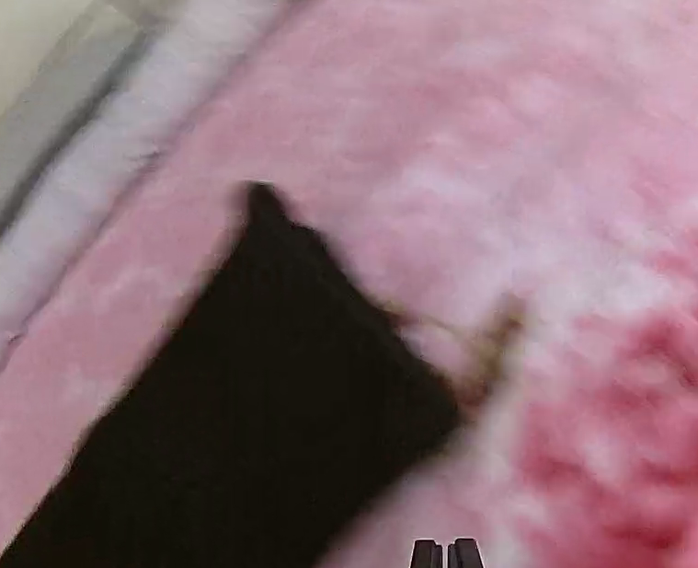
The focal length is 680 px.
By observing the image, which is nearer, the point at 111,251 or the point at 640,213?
the point at 640,213

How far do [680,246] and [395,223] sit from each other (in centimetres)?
16.6

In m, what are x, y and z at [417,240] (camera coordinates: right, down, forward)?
(0.032, -0.021, 0.324)

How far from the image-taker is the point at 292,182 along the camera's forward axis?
0.511 metres

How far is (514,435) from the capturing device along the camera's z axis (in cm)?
20.9

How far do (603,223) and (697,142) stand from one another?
0.048 metres

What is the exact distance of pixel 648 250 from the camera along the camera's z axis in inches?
8.44

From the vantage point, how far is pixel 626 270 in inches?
8.52

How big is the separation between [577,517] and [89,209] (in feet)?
2.729

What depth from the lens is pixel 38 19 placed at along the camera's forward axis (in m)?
2.016

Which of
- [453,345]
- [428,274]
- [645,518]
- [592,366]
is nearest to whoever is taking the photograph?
[645,518]

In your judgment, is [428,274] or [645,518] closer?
[645,518]

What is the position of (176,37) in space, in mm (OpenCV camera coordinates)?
(-232, -330, 853)

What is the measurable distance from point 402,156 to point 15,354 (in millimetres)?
723

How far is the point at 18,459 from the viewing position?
0.634 metres

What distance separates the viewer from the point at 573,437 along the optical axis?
0.193 meters

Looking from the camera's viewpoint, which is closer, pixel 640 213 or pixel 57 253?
pixel 640 213

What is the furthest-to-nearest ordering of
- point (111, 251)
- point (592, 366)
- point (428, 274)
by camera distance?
point (111, 251) → point (428, 274) → point (592, 366)

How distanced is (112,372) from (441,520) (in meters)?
0.421

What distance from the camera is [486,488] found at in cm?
20.4

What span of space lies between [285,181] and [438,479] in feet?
1.129

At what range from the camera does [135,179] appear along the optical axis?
88.5 cm

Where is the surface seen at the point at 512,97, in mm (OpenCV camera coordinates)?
(84, -101, 349)
